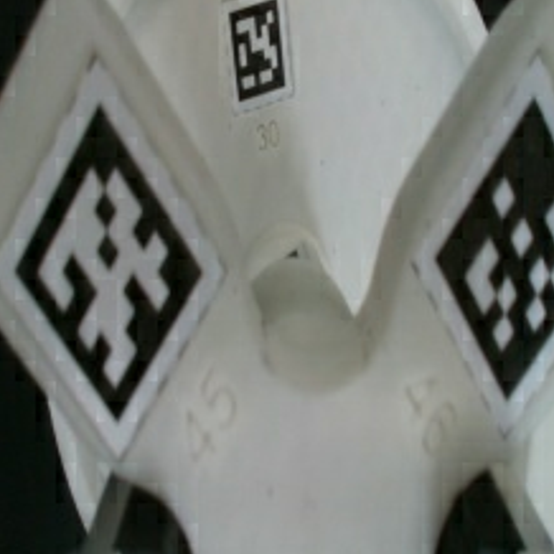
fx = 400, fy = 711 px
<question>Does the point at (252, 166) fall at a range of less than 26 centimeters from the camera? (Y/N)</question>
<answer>Y</answer>
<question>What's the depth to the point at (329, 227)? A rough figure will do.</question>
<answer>18 centimeters</answer>
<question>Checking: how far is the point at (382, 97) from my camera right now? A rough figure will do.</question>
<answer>17 centimeters</answer>
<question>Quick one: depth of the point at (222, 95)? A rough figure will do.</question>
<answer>17 centimeters</answer>
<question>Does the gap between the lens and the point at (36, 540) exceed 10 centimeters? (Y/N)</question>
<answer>Y</answer>
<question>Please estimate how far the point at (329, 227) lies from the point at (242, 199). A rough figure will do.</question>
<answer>4 centimeters</answer>
